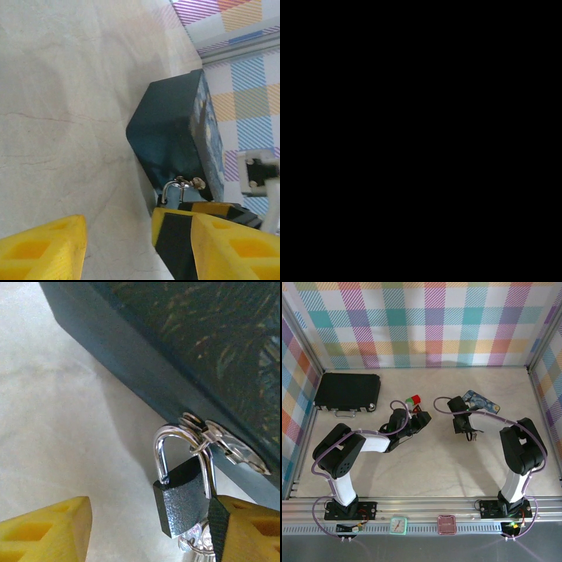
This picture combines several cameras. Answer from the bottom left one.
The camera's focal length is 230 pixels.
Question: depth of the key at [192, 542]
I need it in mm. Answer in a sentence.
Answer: Along the camera's viewing axis, the key at [192, 542] is 113 millimeters out.

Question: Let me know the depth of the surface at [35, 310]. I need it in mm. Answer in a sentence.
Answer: From where the picture was taken, the surface at [35, 310] is about 108 millimeters away.

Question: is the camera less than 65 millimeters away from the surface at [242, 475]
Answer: No

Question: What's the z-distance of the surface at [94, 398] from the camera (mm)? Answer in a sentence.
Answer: Measured from the camera, the surface at [94, 398] is 115 millimeters away.

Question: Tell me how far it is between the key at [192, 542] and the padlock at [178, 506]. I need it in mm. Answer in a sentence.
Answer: The padlock at [178, 506] lies at a distance from the key at [192, 542] of about 27 millimeters.

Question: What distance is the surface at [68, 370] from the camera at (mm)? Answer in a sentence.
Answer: The camera's distance to the surface at [68, 370] comes out to 112 millimeters.

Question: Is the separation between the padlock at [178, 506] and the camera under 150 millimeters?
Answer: Yes

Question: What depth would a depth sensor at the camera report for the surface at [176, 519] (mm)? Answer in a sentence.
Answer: The camera's distance to the surface at [176, 519] comes out to 101 millimeters.

